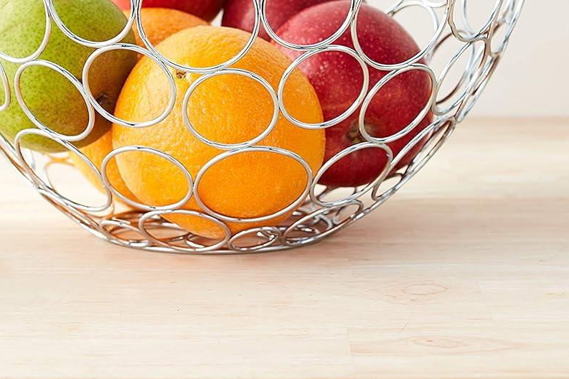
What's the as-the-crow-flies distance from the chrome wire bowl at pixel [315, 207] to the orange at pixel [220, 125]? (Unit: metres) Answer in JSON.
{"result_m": 0.096}
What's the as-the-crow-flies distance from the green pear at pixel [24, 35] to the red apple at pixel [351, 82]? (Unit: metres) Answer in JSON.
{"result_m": 0.141}
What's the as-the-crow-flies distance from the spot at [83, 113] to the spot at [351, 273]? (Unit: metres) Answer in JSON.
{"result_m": 0.136}
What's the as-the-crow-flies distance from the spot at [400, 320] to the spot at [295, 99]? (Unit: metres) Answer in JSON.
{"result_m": 0.100}
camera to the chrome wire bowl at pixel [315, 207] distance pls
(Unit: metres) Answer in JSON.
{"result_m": 0.842}
